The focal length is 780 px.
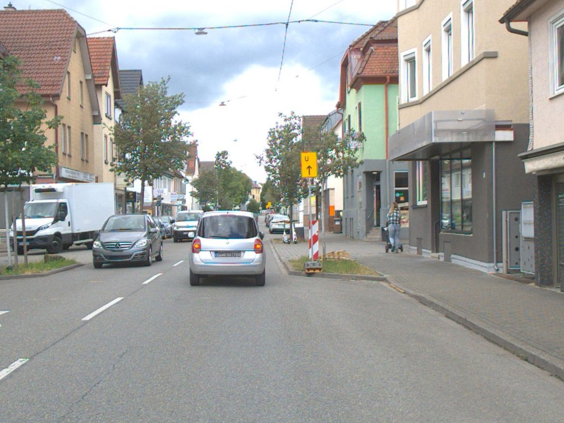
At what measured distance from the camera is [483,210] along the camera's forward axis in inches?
753

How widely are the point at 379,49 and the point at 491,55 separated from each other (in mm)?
22518

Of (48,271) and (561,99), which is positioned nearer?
(561,99)

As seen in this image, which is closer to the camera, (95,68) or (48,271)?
(48,271)

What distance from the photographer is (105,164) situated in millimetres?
52590

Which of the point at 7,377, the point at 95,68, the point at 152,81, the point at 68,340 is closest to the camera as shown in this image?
the point at 7,377

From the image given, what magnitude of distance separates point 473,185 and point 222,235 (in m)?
7.13

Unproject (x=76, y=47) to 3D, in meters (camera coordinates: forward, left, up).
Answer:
(44.59, 11.88, 9.05)

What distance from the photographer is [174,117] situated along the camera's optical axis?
44.2m

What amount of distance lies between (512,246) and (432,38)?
8.28m

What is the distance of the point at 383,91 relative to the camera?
4027cm

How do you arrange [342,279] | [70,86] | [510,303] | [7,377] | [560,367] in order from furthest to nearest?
1. [70,86]
2. [342,279]
3. [510,303]
4. [560,367]
5. [7,377]

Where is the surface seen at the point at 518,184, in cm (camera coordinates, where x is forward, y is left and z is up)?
(1868, -552, 60)

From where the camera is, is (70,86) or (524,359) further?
(70,86)

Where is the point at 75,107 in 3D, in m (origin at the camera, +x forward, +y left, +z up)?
(43.95, 11.74, 5.64)

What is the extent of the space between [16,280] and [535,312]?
12.5m

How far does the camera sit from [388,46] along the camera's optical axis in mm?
40778

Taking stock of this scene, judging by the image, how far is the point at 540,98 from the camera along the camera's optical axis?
50.0ft

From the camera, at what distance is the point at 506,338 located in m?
9.66

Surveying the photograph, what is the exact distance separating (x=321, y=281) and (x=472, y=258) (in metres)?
4.50

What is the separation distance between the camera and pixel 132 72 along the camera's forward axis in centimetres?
6612

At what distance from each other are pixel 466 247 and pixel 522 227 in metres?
2.71

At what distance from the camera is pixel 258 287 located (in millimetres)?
16295
